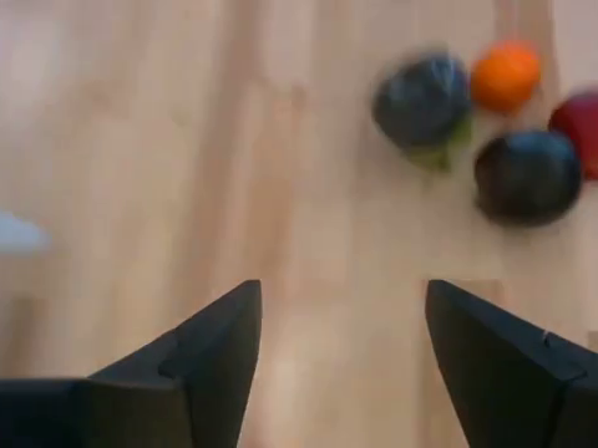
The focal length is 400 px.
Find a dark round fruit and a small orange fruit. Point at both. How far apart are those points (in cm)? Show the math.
Dark round fruit: at (528, 172), depth ≈ 21.7 cm
Small orange fruit: at (506, 72), depth ≈ 25.1 cm
Difference in the image plane ≈ 6.7 cm
Depth difference = 25.1 - 21.7 = 3.4 cm
Distance = sqrt(difference in the image plane^2 + depth difference^2) = sqrt(6.7^2 + 3.4^2) = 7.5 cm
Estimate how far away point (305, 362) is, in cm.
25.1
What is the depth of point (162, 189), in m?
0.308
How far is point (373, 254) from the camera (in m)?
0.264
